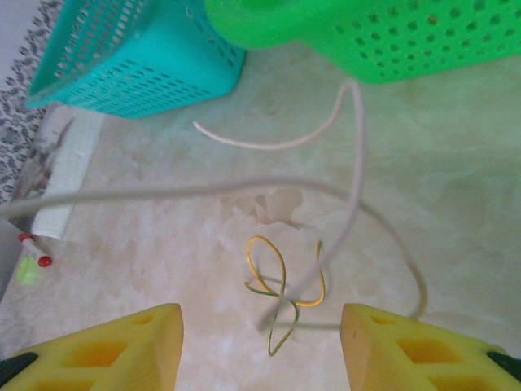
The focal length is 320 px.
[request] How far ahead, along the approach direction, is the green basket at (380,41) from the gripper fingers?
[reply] 8.3 cm
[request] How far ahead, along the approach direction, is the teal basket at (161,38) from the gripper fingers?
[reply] 15.5 cm
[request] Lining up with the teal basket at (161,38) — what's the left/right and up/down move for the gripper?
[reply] 6.2 cm to the left, then 7.6 cm up
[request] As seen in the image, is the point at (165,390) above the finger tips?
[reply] nope
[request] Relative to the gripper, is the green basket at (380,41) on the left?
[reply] nope
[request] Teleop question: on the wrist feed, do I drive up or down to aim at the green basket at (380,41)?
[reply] up
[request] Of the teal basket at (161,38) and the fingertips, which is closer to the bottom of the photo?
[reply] the fingertips
